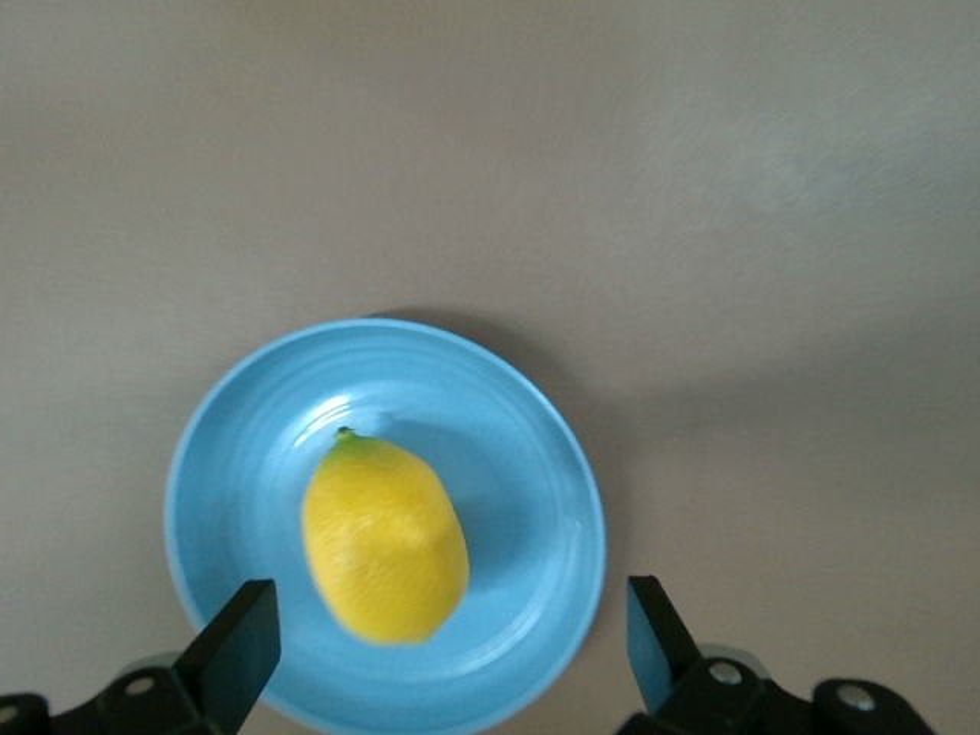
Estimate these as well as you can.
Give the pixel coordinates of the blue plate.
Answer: (519, 443)
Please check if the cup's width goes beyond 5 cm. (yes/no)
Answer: I don't see any cup in this image.
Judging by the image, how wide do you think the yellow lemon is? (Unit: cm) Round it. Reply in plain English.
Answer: Just about 7 cm.
